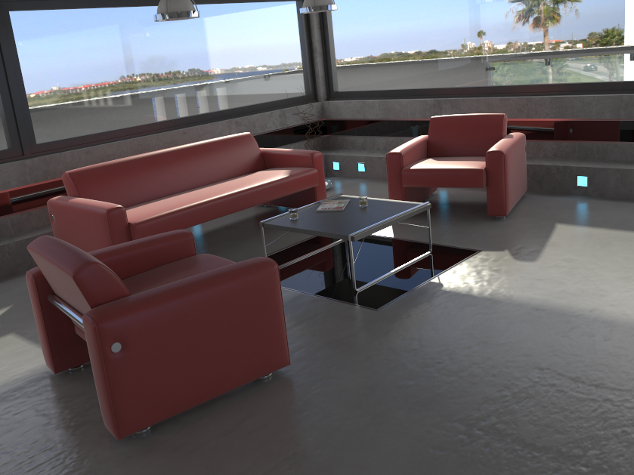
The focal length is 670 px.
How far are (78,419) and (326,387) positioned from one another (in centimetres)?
131

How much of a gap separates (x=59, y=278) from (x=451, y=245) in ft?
11.0

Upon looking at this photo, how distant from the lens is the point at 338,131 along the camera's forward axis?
931 centimetres

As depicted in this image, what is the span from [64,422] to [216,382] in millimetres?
822

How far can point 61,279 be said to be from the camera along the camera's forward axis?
3.44 metres

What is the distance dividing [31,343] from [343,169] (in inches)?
204

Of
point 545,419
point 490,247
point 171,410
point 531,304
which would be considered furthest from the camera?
point 490,247

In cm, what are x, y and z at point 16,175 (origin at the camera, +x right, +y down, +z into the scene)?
(-285, -59, 636)

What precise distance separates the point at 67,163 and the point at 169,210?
1.68 meters

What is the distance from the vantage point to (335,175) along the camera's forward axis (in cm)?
904

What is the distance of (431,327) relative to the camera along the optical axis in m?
4.18

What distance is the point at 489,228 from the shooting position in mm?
6060

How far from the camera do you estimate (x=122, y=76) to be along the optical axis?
7207 mm

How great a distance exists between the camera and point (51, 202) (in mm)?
5934

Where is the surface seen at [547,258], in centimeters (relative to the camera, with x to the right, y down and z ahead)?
(177, 16, 515)

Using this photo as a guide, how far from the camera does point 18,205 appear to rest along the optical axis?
21.0 ft

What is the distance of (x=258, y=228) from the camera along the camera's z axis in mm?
6864

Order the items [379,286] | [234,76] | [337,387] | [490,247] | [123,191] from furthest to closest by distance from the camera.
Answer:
1. [234,76]
2. [123,191]
3. [490,247]
4. [379,286]
5. [337,387]

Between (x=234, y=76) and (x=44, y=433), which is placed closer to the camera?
(x=44, y=433)

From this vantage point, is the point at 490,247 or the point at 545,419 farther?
the point at 490,247

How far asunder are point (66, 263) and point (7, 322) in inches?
83.7

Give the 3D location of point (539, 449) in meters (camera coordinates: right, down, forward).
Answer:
(0.96, 0.91, 2.89)

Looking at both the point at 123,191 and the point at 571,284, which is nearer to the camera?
the point at 571,284
